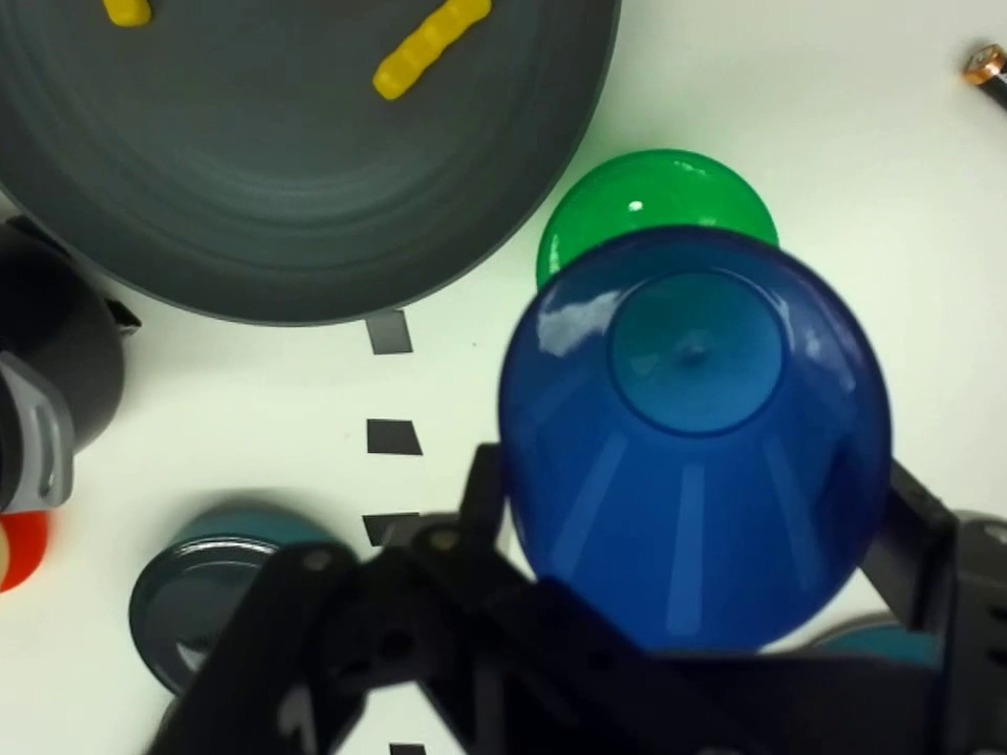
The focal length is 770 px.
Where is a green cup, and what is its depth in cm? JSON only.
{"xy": [658, 187], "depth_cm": 25.5}
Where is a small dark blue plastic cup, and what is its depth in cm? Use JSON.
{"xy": [700, 447], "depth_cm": 15.0}
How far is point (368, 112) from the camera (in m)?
0.298
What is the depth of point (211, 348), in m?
0.342
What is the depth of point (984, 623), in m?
0.092
